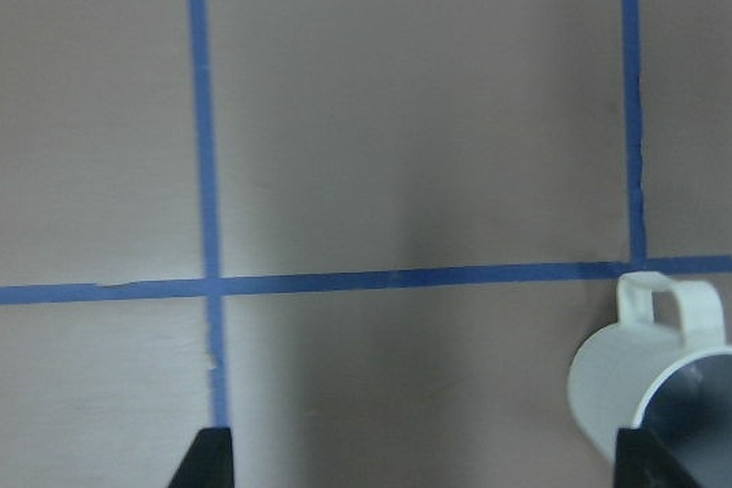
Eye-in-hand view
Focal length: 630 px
Under 10 centimeters from my fingertips to the cup?
no
